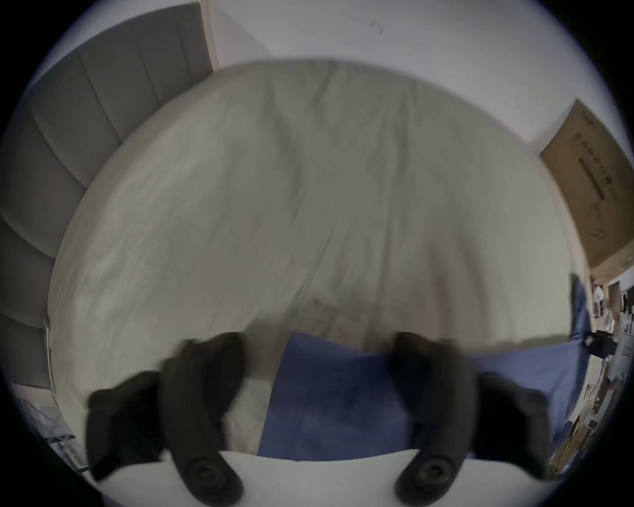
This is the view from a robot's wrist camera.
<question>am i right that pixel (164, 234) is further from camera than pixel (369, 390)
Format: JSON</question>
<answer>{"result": true}</answer>
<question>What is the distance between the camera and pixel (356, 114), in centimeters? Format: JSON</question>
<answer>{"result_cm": 19.7}</answer>
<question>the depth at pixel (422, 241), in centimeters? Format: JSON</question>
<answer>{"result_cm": 12.7}</answer>
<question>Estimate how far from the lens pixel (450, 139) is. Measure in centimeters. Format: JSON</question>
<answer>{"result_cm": 19.6}</answer>
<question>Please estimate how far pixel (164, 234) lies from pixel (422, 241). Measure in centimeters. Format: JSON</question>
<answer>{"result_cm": 20.7}</answer>
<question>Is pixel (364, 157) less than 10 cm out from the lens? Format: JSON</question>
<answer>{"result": false}</answer>
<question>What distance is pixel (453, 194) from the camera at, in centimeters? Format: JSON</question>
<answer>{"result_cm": 14.9}</answer>
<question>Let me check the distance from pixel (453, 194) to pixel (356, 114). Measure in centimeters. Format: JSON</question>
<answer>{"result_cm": 15.6}</answer>
